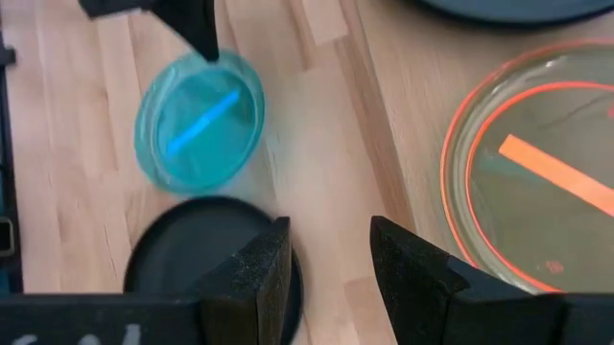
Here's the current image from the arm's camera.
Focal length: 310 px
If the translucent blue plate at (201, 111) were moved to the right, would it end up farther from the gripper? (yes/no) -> No.
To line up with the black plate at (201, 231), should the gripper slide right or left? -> left
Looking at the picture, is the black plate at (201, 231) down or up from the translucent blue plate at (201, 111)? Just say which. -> down
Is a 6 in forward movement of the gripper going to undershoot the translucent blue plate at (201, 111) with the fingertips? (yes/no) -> Yes.
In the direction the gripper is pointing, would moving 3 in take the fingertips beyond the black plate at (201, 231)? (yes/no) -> No.
